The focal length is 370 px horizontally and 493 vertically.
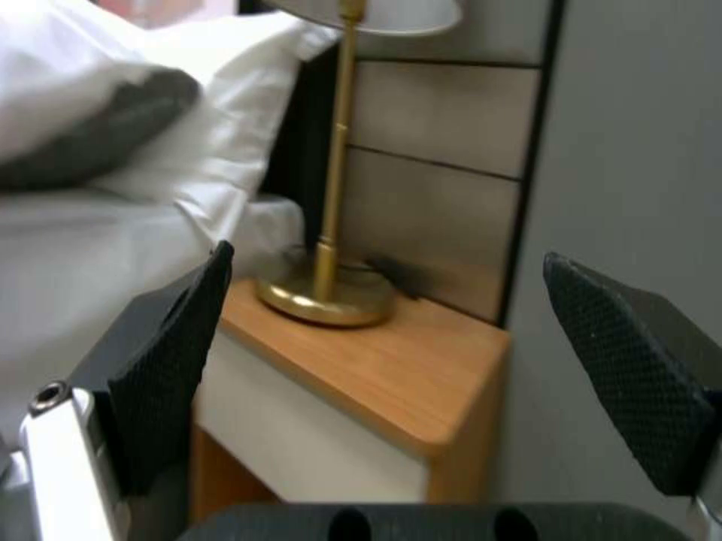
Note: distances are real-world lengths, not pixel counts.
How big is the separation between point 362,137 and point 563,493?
554 millimetres

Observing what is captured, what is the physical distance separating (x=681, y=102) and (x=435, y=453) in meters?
0.446

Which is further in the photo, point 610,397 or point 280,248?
point 280,248

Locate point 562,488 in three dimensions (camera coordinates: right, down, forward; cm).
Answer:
(30.7, 24.8, 55.8)

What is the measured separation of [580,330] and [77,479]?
0.398 feet

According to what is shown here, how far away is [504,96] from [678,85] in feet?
0.663

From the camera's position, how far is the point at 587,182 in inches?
19.75

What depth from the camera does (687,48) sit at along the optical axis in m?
0.437

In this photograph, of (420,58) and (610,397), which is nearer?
(610,397)

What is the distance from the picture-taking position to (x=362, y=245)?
713mm

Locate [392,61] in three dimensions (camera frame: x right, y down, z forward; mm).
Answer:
(52, -271, 627)

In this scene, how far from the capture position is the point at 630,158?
0.476 m

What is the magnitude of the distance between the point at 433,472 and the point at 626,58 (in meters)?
0.459

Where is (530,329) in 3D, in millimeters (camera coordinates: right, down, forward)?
(257, 65, 557)

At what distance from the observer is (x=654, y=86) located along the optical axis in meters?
0.456

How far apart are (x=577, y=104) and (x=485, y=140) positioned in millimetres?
125

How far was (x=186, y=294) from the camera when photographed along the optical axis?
0.097 metres

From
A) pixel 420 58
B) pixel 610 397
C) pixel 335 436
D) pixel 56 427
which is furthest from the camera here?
pixel 420 58

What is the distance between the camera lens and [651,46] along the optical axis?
0.452m

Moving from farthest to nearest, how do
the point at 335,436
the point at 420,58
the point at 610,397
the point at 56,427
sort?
the point at 420,58, the point at 335,436, the point at 610,397, the point at 56,427

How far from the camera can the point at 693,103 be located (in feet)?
1.447

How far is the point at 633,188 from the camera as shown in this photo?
0.478 m

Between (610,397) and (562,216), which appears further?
(562,216)
